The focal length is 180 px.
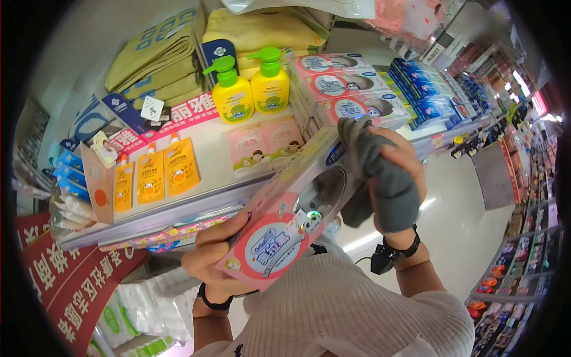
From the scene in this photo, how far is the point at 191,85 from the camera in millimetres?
239

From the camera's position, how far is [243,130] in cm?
32.6

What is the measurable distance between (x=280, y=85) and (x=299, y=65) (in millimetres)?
49

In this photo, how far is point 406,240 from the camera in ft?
0.73

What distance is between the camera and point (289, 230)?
0.14 m

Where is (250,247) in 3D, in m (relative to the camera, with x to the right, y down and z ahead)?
(-0.031, 0.050, 0.125)

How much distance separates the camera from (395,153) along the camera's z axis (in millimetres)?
120

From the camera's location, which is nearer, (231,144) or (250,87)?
(250,87)

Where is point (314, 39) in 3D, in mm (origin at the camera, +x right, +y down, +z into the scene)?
(34, -227, 234)

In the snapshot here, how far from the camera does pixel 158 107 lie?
231mm

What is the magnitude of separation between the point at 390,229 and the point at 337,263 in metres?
0.24

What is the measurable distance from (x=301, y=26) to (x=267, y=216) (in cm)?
28.8

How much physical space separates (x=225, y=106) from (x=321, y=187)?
0.735 feet

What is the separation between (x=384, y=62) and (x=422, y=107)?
27.6cm

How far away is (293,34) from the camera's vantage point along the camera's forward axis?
22.2cm

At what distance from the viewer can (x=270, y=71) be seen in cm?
25.4

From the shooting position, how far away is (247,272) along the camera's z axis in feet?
0.42

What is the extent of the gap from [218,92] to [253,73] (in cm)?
7.1

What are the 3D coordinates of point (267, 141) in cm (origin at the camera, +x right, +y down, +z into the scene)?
(-4.6, -6.7, 32.1)
